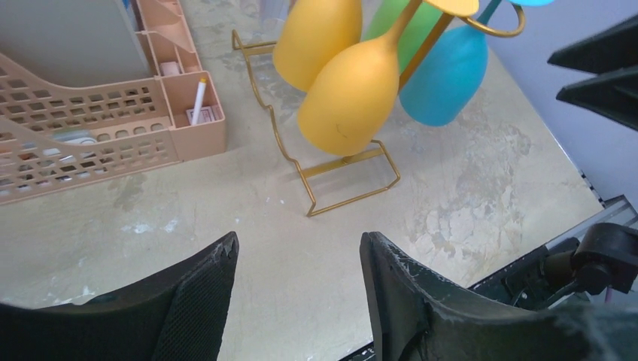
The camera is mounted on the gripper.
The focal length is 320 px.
| the spot at pixel <182, 283> depth (mm) | 87 |
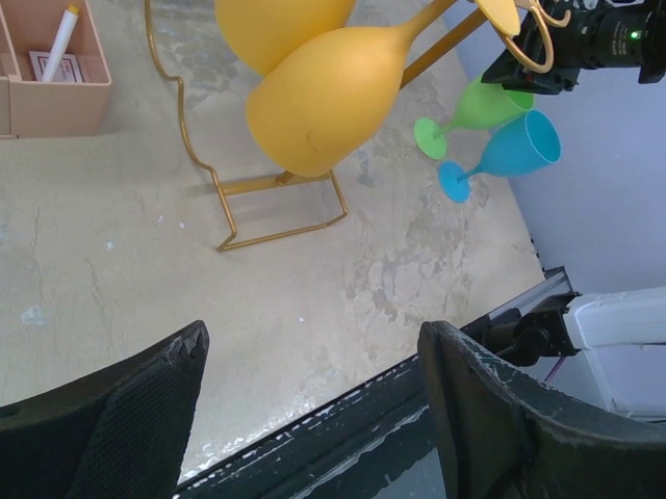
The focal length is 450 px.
| the spot at pixel <430, 152> depth (mm) | 722 |
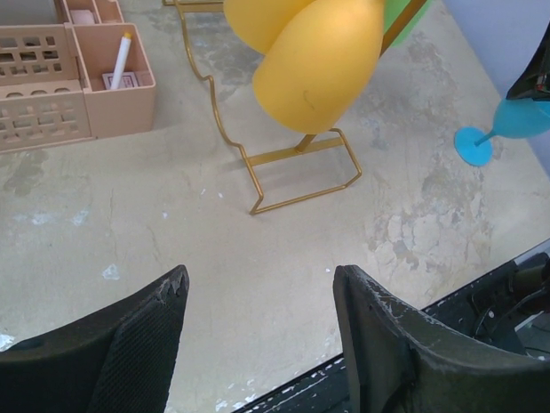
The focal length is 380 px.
| the spot at pixel <480, 292> depth (mm) | 540 |
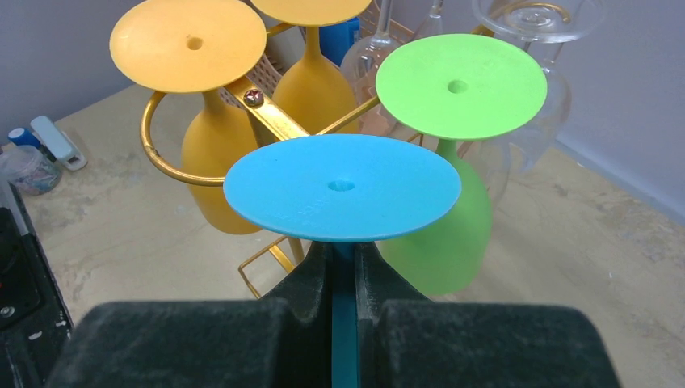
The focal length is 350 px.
| the spot at pixel <633, 154> depth (mm) | 517 |
